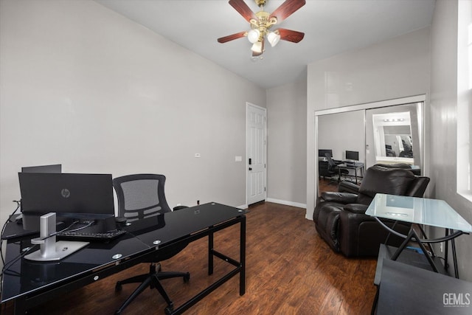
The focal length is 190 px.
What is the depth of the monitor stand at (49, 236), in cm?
97.5
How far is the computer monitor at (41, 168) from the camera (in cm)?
155.6
